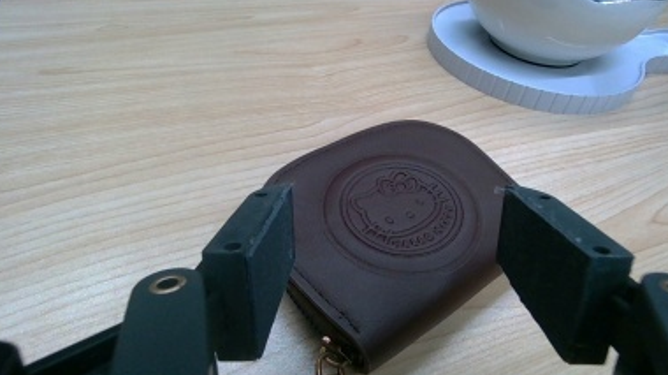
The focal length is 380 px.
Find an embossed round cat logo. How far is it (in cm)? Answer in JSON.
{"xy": [399, 203], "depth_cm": 15.2}
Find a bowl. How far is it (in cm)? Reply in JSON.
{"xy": [556, 20], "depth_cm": 23.4}
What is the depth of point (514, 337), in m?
0.148
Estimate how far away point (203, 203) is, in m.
0.177
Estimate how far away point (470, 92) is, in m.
0.269
